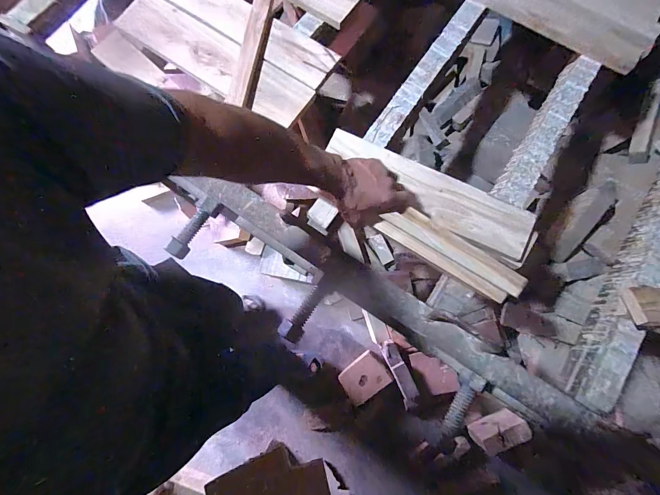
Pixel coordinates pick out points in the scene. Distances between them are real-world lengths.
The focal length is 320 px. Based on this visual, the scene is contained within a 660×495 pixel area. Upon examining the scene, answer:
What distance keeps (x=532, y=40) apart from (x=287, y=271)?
124.4cm

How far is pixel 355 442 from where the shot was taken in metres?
1.22

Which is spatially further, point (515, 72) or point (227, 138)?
point (515, 72)

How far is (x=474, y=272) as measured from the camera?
548mm

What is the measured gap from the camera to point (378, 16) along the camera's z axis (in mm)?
1200

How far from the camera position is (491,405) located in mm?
1194

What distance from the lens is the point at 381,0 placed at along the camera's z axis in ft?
3.80

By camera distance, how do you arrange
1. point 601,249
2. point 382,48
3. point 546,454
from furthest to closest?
point 382,48, point 601,249, point 546,454

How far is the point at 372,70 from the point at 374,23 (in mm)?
156

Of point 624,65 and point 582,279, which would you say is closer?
point 624,65

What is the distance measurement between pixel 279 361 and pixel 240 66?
996 millimetres

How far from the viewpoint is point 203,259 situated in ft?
4.64

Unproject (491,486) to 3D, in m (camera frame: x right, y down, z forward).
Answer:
(0.549, 0.816, 1.112)

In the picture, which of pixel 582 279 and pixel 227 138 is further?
pixel 582 279

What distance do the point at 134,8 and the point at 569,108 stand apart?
3.499 feet

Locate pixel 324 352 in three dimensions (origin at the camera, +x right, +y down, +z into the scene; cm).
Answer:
(-2.3, 42.0, 129.5)

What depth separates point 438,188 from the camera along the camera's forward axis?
64.5 cm

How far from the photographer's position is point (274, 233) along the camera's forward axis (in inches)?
23.78

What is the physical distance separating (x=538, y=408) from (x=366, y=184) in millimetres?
445

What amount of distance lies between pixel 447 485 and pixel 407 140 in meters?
1.26

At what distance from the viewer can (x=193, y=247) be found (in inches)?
55.89

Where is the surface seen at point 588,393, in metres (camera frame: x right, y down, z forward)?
(0.482, 0.273, 0.610)

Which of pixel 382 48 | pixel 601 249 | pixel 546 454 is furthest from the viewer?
pixel 382 48
